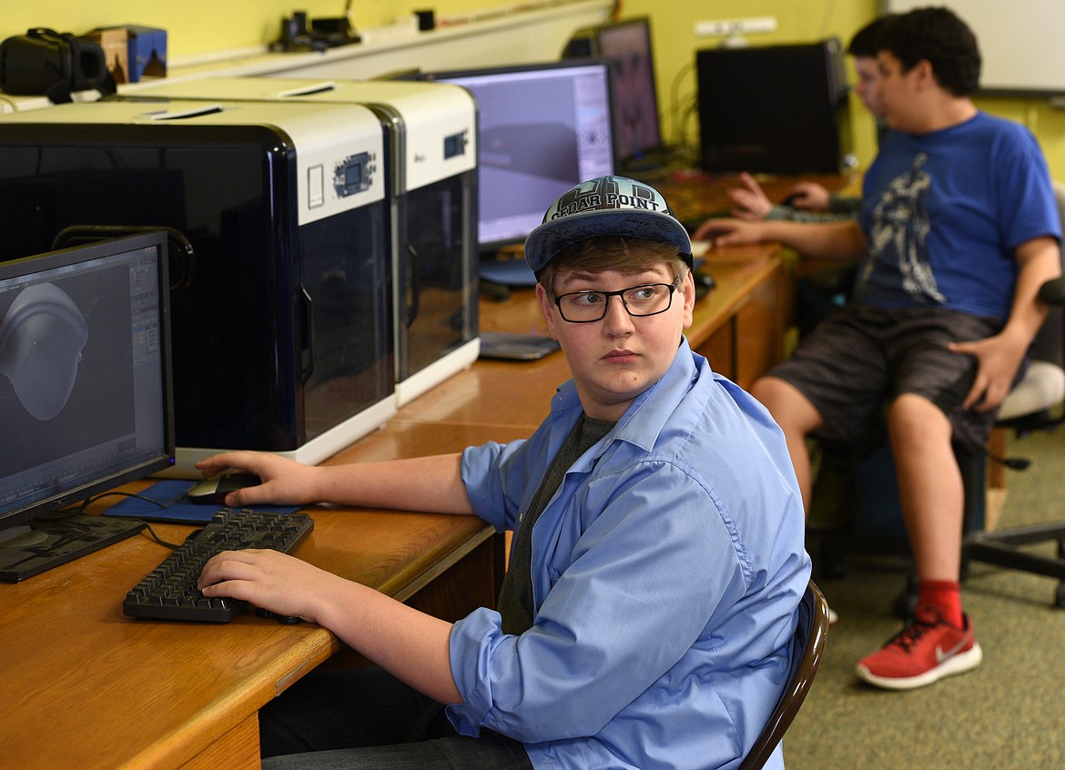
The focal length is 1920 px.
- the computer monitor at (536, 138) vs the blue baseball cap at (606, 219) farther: the computer monitor
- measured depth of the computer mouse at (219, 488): 257.2 centimeters
